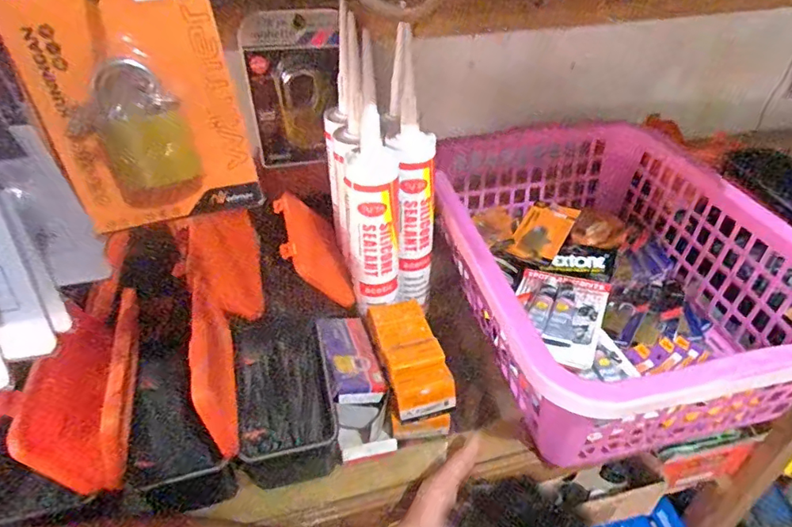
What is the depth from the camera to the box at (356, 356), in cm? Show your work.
Edge pixels: (341, 317), (362, 405)
Actual size across the line of sight ≈ 8.5 cm
Size in pixels = √((362 - 341)² + (405 - 317)²) = 90 px
Focal length ≈ 520 px
Distance from the camera = focal length · actual size / size in pixels = 520 · 8.5 / 90 = 49.1 cm
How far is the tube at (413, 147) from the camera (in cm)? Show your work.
Edge pixels: (408, 24), (406, 300)
Actual size across the line of sight ≈ 27.4 cm
Size in pixels = √((408 - 406)² + (300 - 24)²) = 276 px
Distance from the camera = focal length · actual size / size in pixels = 520 · 27.4 / 276 = 51.6 cm
